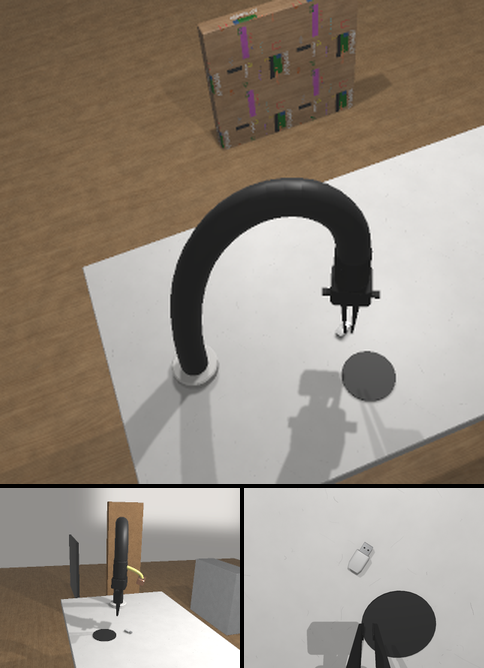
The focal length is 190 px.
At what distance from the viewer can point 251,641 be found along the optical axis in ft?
0.883

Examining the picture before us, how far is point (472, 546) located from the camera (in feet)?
0.738

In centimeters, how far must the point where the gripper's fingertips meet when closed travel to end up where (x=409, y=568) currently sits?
10.0

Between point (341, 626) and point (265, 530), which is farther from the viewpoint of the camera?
point (341, 626)

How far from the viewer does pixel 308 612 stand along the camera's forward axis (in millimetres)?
254

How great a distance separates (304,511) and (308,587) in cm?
9.3

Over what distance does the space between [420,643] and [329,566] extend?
0.162 meters

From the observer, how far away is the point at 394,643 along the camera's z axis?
260 millimetres

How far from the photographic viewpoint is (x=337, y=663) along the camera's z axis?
0.277m

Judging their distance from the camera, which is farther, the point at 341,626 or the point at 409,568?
the point at 341,626

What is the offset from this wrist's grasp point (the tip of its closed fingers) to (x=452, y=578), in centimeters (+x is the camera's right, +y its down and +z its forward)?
(10.8, -4.2, 6.8)

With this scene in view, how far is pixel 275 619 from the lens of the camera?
10.17 inches

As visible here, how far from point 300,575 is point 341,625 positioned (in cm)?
8.7

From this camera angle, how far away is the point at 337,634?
0.263 meters

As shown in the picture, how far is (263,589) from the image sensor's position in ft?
0.809

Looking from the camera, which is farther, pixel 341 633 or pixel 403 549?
pixel 341 633

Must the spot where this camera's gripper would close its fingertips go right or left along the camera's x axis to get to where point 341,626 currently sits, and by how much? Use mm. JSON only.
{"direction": "left", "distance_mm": 35}

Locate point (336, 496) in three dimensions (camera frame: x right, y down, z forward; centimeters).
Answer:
(-3.2, -9.2, 21.3)

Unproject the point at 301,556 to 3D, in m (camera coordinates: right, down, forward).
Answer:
(-0.078, -0.027, 0.233)

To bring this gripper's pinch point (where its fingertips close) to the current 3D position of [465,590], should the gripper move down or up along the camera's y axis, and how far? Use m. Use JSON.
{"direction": "up", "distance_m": 0.027}

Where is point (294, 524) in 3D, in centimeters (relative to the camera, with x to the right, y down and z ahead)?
(-8.3, -6.3, 22.3)

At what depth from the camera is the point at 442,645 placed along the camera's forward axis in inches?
10.39

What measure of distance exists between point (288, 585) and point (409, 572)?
156 mm

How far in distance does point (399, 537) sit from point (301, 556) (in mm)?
123

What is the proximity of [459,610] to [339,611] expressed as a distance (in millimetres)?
160
